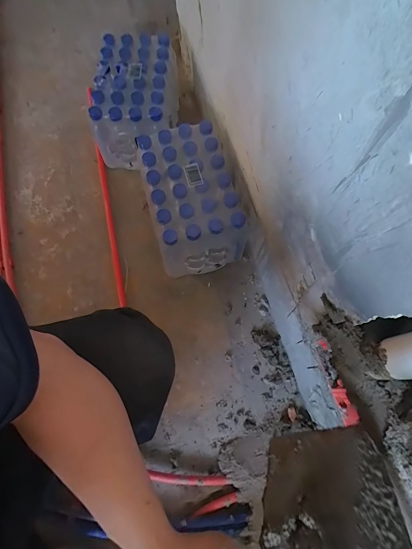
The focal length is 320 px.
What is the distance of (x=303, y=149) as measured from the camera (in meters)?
0.41

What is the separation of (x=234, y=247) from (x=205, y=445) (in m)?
0.44

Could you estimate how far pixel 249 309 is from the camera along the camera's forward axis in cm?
79.0

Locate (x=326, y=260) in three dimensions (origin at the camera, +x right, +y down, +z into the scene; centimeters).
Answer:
(16.2, -1.8, 42.8)

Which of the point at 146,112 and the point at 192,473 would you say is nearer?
the point at 192,473

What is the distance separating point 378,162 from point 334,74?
0.334 feet

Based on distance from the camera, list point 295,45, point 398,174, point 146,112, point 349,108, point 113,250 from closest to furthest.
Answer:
point 398,174 < point 349,108 < point 295,45 < point 146,112 < point 113,250

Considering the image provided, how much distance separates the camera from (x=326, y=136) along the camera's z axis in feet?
1.16

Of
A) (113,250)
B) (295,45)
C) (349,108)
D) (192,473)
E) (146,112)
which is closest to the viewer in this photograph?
(349,108)

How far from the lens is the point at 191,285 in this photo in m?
0.81

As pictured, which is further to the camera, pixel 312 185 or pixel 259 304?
pixel 259 304

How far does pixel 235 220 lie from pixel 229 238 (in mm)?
54

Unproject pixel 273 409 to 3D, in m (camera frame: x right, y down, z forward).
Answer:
(0.150, 0.301, 0.714)

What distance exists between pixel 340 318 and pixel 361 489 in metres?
0.21

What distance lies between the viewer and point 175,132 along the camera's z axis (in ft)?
2.46

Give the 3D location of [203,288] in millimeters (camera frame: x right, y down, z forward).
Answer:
(-6, 36, 813)

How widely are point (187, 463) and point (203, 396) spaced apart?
0.14m

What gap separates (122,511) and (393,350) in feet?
1.09

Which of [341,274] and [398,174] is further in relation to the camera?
[341,274]

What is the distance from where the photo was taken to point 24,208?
91.0cm

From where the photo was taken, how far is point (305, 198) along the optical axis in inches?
17.37

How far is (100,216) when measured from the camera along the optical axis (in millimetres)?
914

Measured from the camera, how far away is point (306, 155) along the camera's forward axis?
0.41 meters
